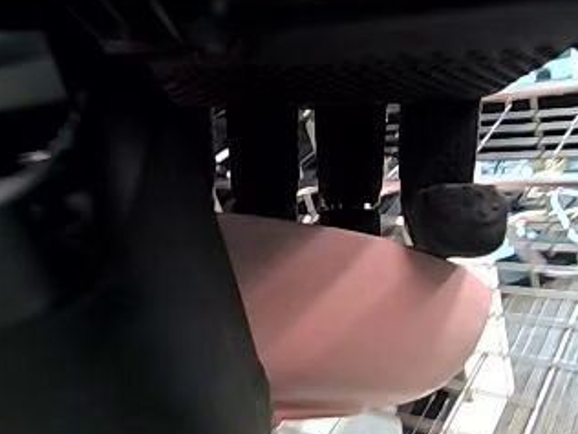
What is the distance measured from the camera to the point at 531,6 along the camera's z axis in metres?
0.057

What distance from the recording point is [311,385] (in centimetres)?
8.9

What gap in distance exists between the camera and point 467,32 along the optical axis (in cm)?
6.2

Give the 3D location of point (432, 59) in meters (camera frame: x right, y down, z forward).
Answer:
(0.019, -0.021, 0.074)

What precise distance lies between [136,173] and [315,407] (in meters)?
0.053

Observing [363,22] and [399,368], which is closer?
[363,22]

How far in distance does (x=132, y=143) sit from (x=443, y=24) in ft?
0.117

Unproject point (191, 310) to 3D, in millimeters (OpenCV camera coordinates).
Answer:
(-11, 10, 61)

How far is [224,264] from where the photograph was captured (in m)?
0.072

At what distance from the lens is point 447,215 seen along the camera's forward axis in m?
0.114

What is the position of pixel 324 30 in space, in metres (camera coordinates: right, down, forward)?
(0.004, -0.020, 0.060)

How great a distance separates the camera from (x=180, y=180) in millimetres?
64

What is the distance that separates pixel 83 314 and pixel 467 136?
0.086 meters

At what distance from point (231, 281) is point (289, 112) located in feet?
0.191

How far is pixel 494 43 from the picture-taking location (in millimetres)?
65

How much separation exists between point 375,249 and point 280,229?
0.018 metres

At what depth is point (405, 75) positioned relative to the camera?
0.279 feet

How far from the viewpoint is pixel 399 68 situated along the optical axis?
0.081m

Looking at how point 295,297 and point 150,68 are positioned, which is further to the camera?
point 295,297

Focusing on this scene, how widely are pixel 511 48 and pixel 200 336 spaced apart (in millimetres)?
51
